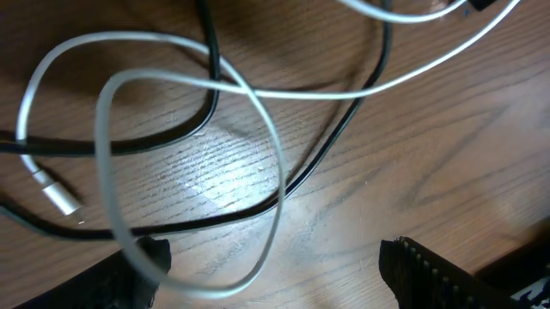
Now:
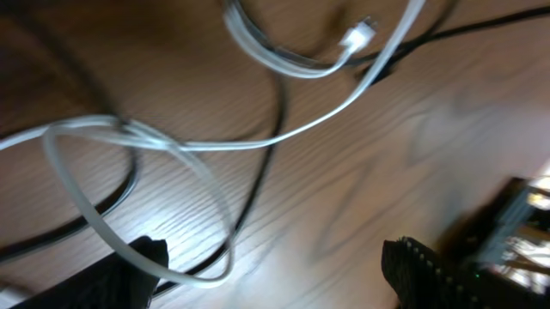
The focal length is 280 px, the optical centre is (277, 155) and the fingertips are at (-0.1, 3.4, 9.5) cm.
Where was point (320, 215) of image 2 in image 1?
[422, 159]
